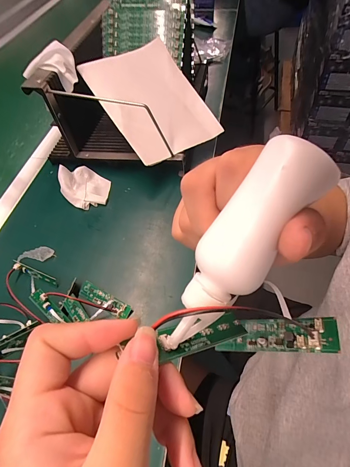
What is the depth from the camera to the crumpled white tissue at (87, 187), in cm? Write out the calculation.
Edge pixels: (59, 184), (111, 184)
True size parallel to the image plane ≈ 9.6 cm
Size in pixels = 111 − 59 = 52 px
Focal length ≈ 280 px
Depth = focal length × true size / size in pixels = 280 × 9.6 / 52 = 51.7 cm
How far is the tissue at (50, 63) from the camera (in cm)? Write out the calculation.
Edge pixels: (29, 63), (73, 91)
True size parallel to the image plane ≈ 9.1 cm
Size in pixels = √((73 − 29)² + (91 − 63)²) = 52 px
Depth = focal length × true size / size in pixels = 280 × 9.1 / 52 = 49.0 cm
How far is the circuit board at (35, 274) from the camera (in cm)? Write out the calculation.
Edge pixels: (19, 266), (58, 284)
True size parallel to the image plane ≈ 6.5 cm
Size in pixels = √((58 − 19)² + (284 − 266)²) = 43 px
Depth = focal length × true size / size in pixels = 280 × 6.5 / 43 = 42.3 cm
